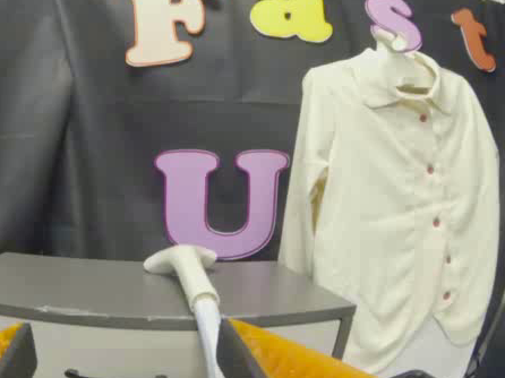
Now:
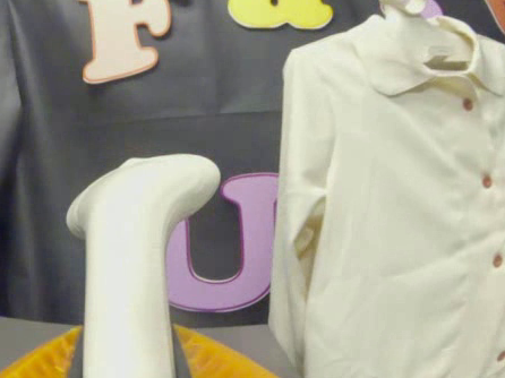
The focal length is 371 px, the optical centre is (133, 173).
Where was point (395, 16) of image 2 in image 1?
[383, 50]
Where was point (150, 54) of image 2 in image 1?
[185, 48]
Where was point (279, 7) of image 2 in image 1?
[291, 20]
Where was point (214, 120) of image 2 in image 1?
[233, 106]
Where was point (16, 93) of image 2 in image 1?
[66, 67]
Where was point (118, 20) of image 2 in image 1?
[158, 15]
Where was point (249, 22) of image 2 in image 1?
[266, 30]
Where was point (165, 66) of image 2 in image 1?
[197, 58]
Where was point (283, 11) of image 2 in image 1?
[294, 25]
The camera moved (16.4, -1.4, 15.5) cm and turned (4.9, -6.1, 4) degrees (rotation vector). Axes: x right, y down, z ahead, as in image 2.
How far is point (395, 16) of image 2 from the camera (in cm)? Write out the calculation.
Match in image 1: (383, 50)
Lens distortion: too large to triangulate
Depth ≈ 36.1 cm
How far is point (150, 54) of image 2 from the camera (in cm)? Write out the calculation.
Match in image 1: (185, 48)
Lens distortion: too large to triangulate
Depth ≈ 73.6 cm
